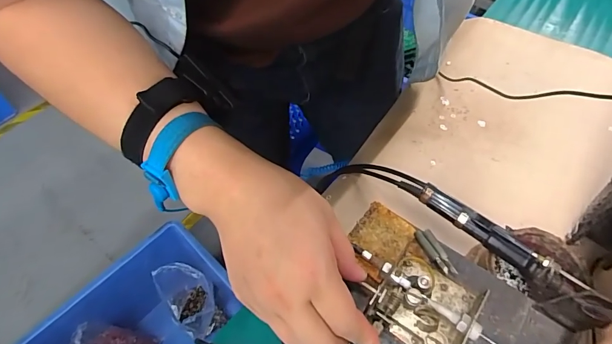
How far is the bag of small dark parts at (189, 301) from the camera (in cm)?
97.8
